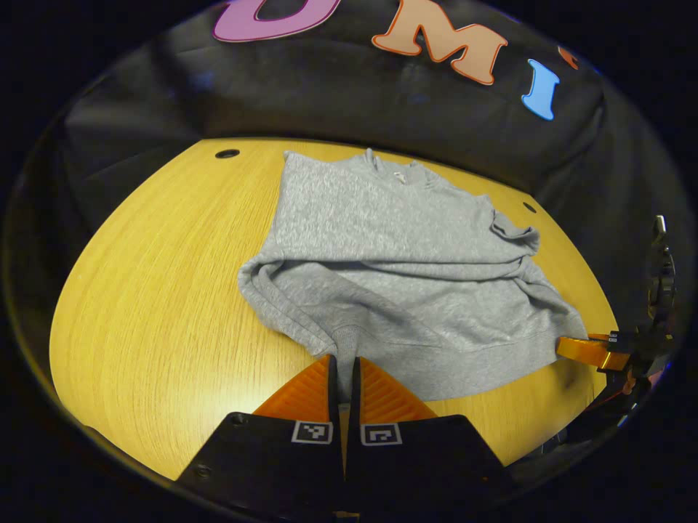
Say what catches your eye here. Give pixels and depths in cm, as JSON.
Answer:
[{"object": "grey sweatshirt", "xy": [393, 268], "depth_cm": 22.4}]

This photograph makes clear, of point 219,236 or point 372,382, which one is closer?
point 372,382

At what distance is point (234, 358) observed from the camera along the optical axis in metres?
0.15

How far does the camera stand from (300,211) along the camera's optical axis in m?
0.23

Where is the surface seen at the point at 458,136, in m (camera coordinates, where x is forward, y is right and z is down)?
(0.456, 0.272, -0.358)

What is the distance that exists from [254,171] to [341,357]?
0.36 m

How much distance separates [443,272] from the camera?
0.23 metres

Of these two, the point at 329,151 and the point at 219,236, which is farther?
the point at 329,151

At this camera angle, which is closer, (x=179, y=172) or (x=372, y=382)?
(x=372, y=382)

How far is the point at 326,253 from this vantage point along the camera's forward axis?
0.690 ft

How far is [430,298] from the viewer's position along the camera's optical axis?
0.22 metres

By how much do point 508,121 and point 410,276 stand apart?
0.59 meters

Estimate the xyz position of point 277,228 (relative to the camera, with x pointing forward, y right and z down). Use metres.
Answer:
(0.220, -0.071, -0.037)

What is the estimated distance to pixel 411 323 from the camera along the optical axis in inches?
7.16

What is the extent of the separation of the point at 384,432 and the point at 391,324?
12.5 cm

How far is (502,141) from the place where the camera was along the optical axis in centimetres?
45.0

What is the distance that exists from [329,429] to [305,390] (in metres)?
0.04

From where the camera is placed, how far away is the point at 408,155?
52.1cm
